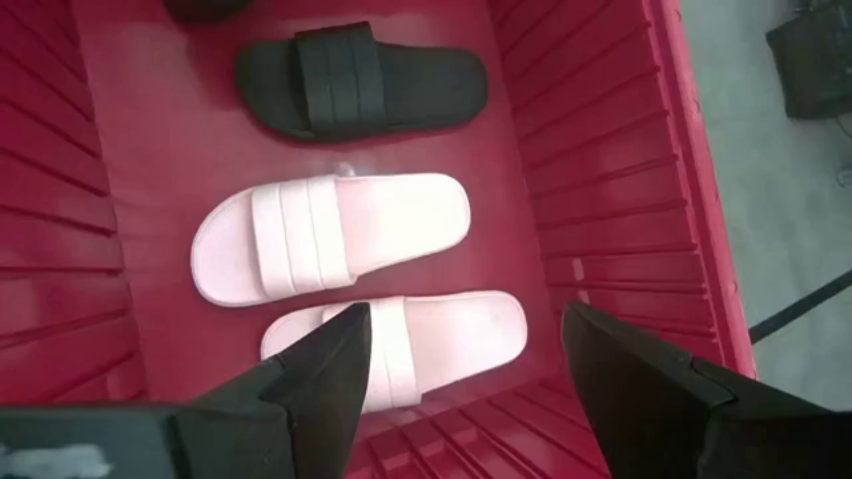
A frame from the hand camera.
Tip to tip, the dark slide at (336,87) measures about 23.9 cm.
Tip to tip, the strap at (338,48) measures about 10.0 cm.
Tip to tip, the pink slide at (300,233) measures about 25.0 cm.
The real width of the pink slide at (300,233) is roughly 9.4 cm.
The estimated width of the dark slide at (336,87) is 10.0 cm.
The true width of the strap at (338,48) is 6.8 cm.
